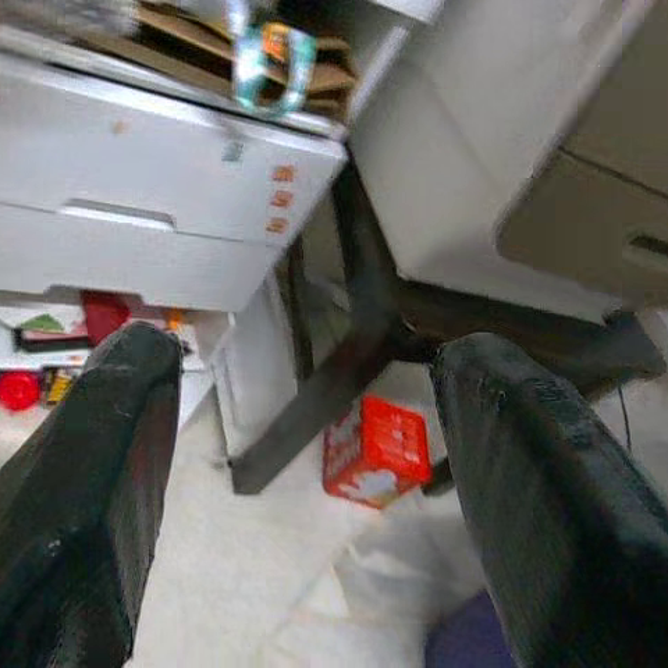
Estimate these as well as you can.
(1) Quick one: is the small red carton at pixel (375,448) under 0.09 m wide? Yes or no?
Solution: no
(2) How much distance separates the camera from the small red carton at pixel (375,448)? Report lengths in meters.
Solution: Close to 0.816 m.
